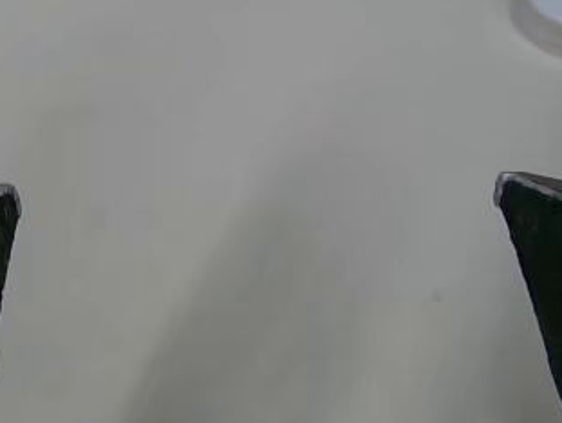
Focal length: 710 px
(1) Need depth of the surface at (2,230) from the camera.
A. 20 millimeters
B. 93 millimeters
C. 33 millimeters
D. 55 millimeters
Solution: B
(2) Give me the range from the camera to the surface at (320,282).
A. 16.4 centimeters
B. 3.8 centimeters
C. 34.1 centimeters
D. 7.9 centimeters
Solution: A
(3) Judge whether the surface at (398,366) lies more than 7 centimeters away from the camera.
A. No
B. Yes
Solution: B
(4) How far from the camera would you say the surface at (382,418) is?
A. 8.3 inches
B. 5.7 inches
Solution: B
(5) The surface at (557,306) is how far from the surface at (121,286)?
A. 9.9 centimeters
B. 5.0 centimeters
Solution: A
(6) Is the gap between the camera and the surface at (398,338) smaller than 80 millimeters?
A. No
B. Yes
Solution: A
